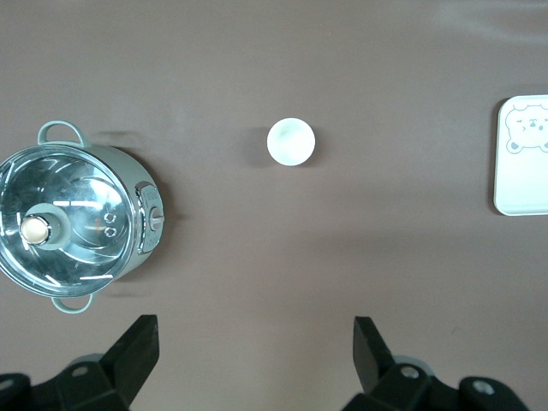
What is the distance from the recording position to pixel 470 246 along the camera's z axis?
0.648 metres

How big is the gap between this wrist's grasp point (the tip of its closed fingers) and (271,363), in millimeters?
580

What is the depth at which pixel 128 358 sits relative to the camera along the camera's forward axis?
0.402 feet

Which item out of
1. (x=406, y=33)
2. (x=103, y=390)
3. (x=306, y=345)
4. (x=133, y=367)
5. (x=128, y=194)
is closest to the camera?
(x=103, y=390)

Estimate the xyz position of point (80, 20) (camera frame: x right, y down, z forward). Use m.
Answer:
(-0.353, -0.341, 0.594)

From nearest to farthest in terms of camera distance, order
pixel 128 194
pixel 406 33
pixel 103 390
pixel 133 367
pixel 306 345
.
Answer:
pixel 103 390
pixel 133 367
pixel 128 194
pixel 406 33
pixel 306 345

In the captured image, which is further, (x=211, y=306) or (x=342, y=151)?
(x=211, y=306)

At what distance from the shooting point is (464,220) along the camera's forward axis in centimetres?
64.1

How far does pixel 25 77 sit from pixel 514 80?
0.901 metres

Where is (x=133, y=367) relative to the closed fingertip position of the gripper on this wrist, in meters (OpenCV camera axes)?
(-0.045, -0.001, -0.037)

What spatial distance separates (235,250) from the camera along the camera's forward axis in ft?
2.136

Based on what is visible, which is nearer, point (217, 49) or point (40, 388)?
point (40, 388)

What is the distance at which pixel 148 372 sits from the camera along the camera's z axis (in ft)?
0.467

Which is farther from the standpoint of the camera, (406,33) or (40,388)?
(406,33)

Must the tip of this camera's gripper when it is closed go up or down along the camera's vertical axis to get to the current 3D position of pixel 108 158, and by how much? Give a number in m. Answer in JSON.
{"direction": "up", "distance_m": 0.141}

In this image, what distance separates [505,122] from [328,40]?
0.362 metres

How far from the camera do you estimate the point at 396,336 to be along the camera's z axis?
0.674m

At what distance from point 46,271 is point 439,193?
0.708m

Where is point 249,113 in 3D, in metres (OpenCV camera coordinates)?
(-0.050, -0.178, 0.615)

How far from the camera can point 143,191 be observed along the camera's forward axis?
54.0 centimetres

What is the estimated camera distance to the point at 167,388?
69.5 centimetres

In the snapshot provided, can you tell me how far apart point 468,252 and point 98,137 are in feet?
2.454

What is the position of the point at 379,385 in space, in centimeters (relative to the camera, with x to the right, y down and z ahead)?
(3.3, 5.6, 10.5)

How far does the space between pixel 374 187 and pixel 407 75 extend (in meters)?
0.211

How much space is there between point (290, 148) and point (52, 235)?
37.6 cm

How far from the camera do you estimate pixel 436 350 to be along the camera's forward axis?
67.8 cm

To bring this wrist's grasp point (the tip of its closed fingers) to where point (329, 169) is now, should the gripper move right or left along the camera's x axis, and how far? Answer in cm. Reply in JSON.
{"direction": "right", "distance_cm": 11.0}
